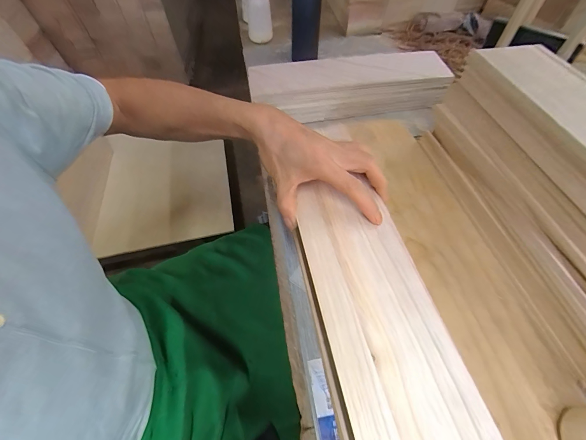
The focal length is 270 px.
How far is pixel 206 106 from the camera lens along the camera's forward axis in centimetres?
30.4

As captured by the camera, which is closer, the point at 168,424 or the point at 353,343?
the point at 353,343

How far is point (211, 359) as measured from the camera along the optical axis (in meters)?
0.351

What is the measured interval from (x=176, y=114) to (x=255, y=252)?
29.7 centimetres

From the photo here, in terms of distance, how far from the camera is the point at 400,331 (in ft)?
0.707

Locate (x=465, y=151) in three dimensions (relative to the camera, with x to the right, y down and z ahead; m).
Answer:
(0.246, -0.098, 0.379)

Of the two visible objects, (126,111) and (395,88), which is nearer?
(126,111)

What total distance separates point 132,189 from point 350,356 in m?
0.739

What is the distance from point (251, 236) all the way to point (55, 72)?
38.0cm

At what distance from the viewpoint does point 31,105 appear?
24.2 centimetres

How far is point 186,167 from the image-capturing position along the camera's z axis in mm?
781

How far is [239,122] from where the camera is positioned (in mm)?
285

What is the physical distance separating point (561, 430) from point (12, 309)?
46.7 cm

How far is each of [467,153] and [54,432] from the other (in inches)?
19.91

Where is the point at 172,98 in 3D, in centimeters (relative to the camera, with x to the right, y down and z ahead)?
(-14.4, -14.5, 31.9)

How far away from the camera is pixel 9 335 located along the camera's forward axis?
0.532ft

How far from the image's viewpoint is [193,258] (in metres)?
0.472

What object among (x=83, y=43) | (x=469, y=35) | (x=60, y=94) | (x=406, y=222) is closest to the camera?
(x=60, y=94)

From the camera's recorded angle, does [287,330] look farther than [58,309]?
Yes

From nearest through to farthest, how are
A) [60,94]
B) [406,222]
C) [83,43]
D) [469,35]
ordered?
[60,94] < [406,222] < [469,35] < [83,43]

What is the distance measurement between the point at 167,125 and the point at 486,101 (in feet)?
1.361

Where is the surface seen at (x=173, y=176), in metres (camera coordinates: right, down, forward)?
(-0.343, -0.124, 0.764)

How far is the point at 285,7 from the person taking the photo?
29.69 inches
